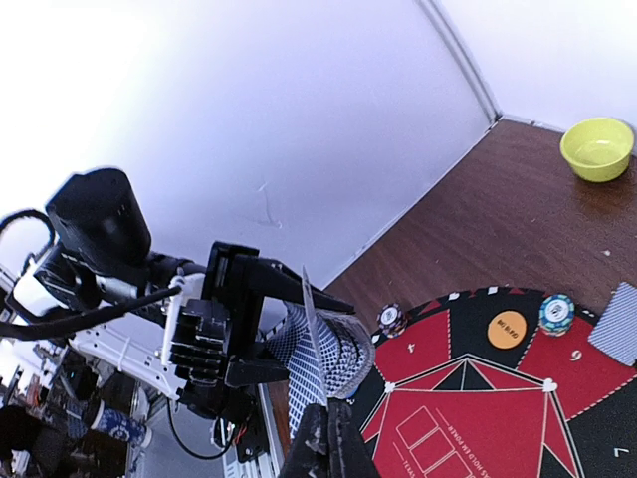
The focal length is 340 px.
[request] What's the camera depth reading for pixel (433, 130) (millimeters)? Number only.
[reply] 652
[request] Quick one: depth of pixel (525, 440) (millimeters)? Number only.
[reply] 257
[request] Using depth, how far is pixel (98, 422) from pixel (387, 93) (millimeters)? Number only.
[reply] 964
